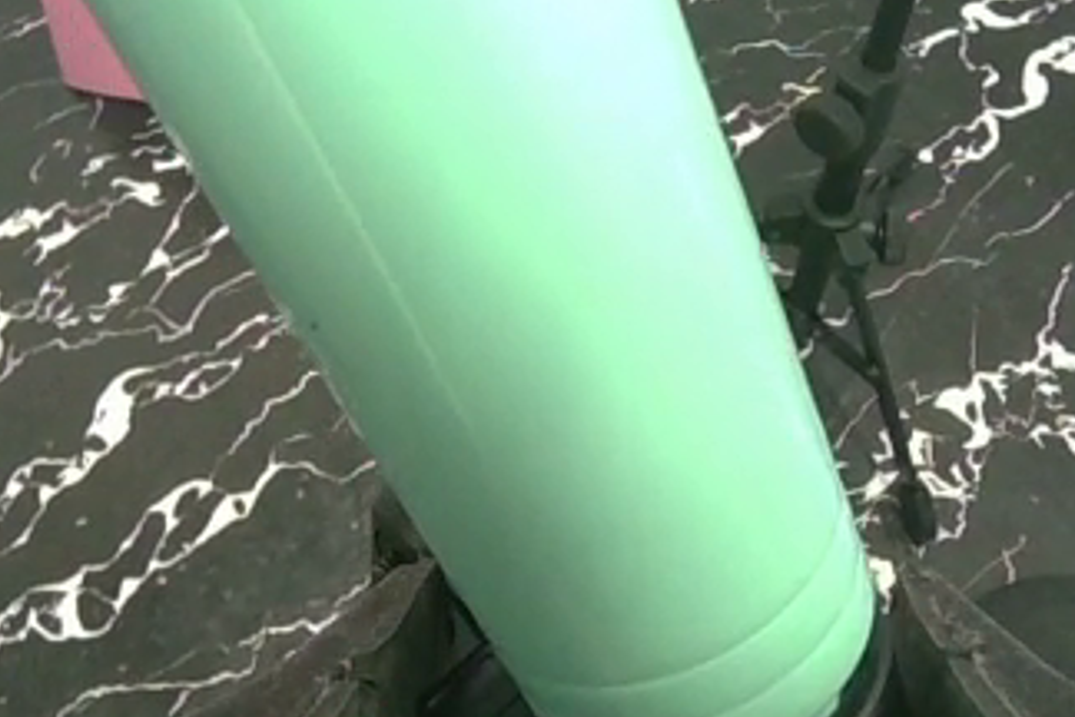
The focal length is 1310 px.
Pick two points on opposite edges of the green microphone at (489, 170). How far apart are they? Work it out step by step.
Real size ≈ 3.7 cm
Endpoints: (278, 302), (687, 48)
Size in pixels = sqrt((687 - 278)^2 + (302 - 48)^2) = 481 px
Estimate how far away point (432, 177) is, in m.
0.091
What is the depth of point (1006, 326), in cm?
54.7
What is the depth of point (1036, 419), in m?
0.529
